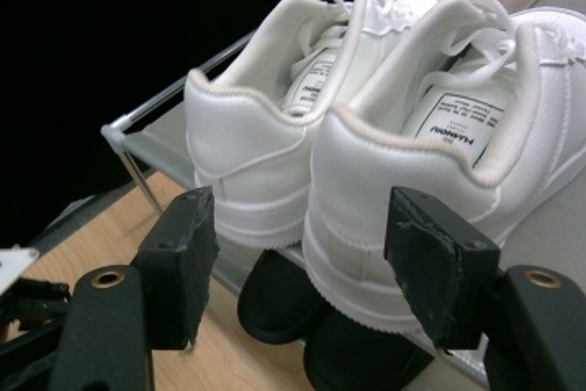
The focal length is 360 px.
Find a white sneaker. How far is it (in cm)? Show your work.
Location: (513, 130)
Opposite edges: (375, 74), (520, 221)
Apparent size = √((520 - 375)² + (221 - 74)²) = 206 px
Physical size ≈ 9.5 cm
Distance from the camera = focal length · physical size / apparent size = 360 · 9.5 / 206 = 16.6 cm
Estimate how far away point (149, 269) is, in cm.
7.0
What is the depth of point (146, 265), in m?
0.070
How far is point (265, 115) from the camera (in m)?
0.158
